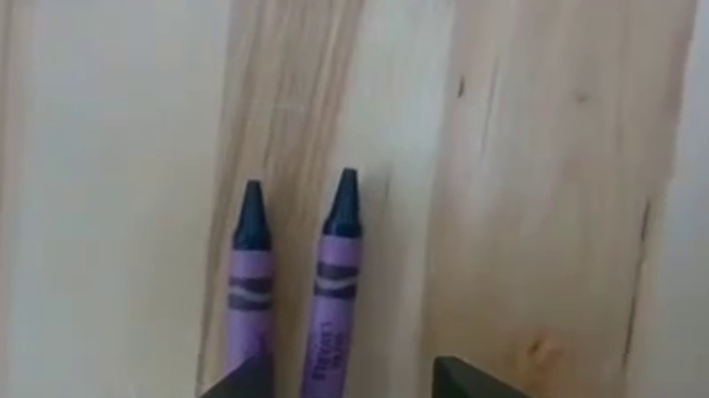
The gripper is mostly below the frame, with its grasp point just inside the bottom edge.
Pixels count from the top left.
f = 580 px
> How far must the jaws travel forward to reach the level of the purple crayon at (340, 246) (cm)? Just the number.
1
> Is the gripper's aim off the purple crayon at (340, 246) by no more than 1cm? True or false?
false
